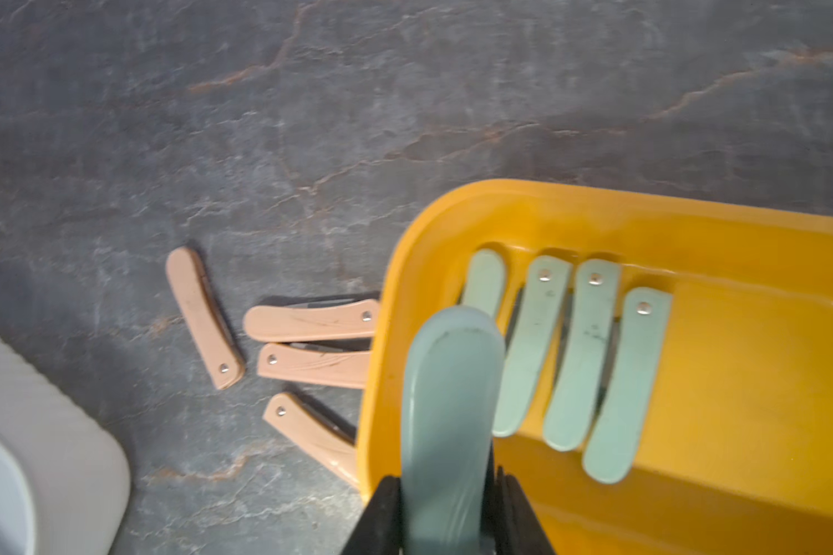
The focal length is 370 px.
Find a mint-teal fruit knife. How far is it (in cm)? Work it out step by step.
Location: (449, 413)
Endpoints: (401, 464), (486, 472)
Size in pixels = sqrt((486 - 401)^2 + (472 - 464)^2) = 85 px
Physical size: about 2.1 cm
Distance = focal length * physical size / size in pixels = 370 * 2.1 / 85 = 9.1 cm
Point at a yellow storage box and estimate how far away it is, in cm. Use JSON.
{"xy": [772, 239], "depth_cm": 14.5}
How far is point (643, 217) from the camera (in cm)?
15.1
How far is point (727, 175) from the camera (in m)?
0.194
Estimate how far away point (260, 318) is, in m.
0.243
